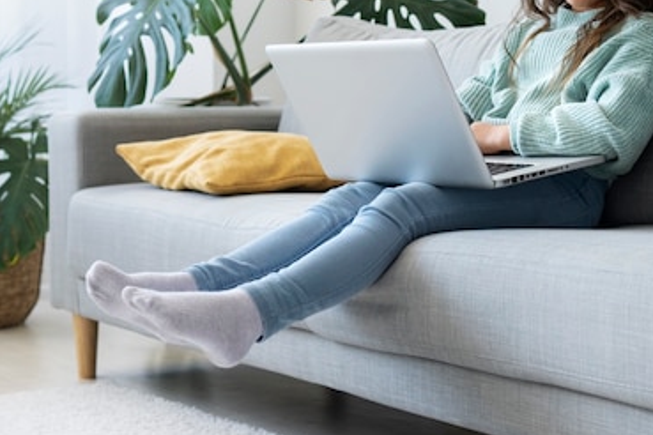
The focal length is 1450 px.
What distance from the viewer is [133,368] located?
3.25 m

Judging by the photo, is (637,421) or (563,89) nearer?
(637,421)

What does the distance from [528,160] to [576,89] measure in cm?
19

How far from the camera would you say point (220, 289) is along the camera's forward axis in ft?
7.17

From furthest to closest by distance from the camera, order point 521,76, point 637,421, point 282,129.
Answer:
point 282,129 > point 521,76 > point 637,421

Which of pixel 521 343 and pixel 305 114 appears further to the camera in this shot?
pixel 305 114

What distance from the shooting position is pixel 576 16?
8.32ft

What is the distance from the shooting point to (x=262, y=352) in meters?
2.59

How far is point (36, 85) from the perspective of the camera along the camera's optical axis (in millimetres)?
3988

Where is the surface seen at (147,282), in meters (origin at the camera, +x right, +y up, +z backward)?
(-0.26, -0.09, -2.13)

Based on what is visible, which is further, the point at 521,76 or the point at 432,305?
the point at 521,76

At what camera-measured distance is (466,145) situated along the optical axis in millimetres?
2128

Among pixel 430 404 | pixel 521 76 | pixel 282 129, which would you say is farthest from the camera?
pixel 282 129

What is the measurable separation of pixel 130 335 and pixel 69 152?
70 cm

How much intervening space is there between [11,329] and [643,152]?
1950mm

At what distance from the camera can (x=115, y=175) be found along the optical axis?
3.21 m

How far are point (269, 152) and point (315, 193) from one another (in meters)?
0.13

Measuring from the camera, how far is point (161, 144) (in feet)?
10.0

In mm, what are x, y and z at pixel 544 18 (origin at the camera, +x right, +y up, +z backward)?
(395, 361, -2629)

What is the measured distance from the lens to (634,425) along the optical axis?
6.11ft

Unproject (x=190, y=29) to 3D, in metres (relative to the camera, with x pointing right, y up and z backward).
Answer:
(-0.32, 0.44, -3.38)

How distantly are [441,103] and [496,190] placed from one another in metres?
0.22

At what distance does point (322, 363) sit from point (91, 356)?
85 cm
